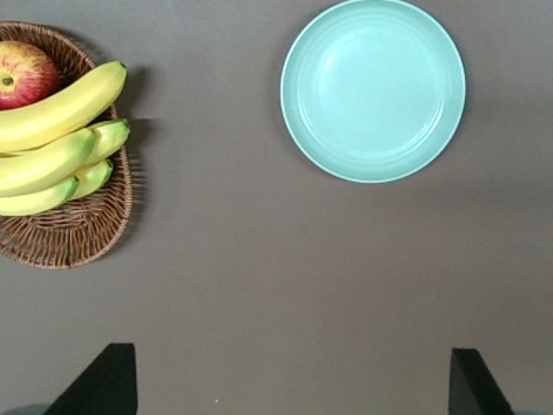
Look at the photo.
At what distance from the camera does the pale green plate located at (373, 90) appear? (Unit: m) 0.578m
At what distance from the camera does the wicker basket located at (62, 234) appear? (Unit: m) 0.665m
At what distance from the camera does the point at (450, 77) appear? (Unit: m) 0.554m
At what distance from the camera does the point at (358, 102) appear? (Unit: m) 0.583m
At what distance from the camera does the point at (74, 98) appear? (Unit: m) 0.544m
